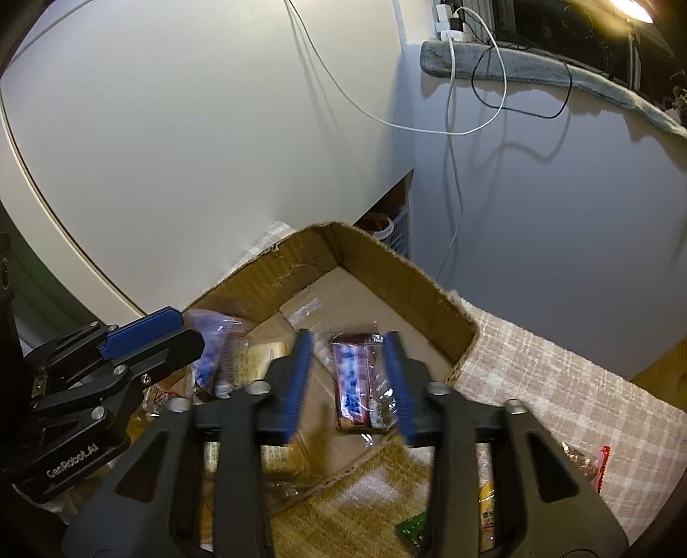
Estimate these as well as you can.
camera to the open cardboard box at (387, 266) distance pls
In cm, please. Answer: Maybe 20.6 centimeters.
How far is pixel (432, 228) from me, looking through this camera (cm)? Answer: It's about 72.9 centimeters away.
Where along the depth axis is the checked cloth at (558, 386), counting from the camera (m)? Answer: Close to 0.149 meters.
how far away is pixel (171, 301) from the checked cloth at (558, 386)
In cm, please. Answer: Looks like 41.9 centimeters.
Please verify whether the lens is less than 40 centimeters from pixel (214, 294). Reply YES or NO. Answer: YES
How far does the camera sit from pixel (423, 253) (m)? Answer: Roughly 0.825 meters.
